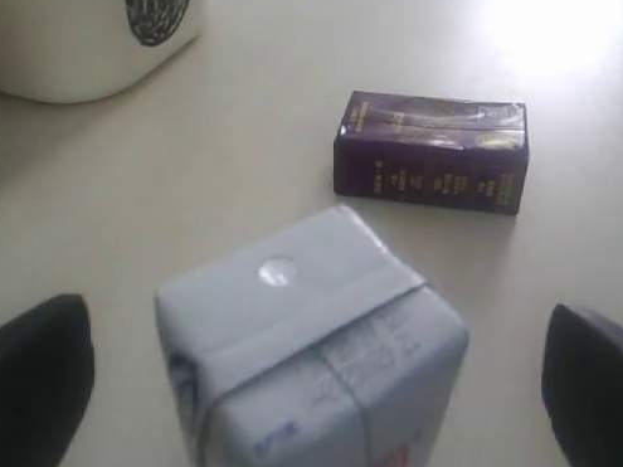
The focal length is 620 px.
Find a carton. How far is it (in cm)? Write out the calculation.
Pixel: (312, 351)
Opposite edges: (180, 418), (467, 343)
Size in pixels = √((467 - 180)² + (418 - 343)²) = 297 px
True size ≈ 5.1 cm
Distance = focal length × true size / size in pixels = 620 × 5.1 / 297 = 10.6 cm
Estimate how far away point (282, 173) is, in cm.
30.8
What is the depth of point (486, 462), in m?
0.190
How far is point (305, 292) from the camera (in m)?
0.112
